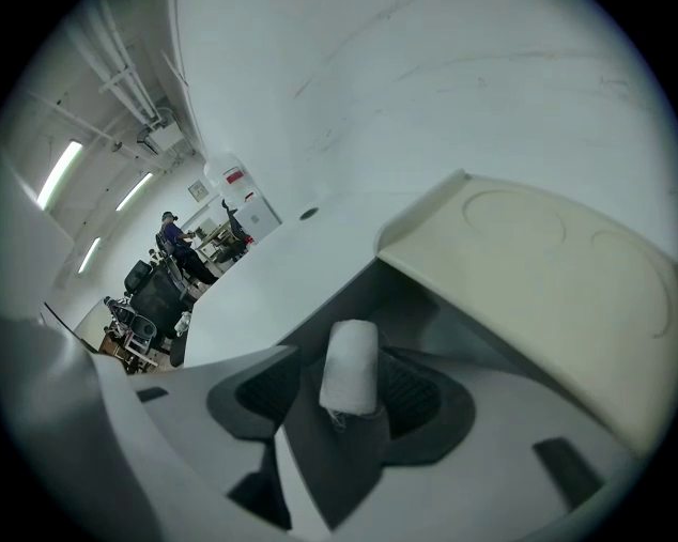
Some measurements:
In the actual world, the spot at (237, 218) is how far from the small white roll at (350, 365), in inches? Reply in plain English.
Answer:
56.5 inches or so.
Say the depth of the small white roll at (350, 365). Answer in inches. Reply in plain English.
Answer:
Depth: 3.7 inches.
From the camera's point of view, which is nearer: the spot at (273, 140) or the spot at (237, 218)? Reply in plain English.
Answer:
The closer one is the spot at (273, 140).
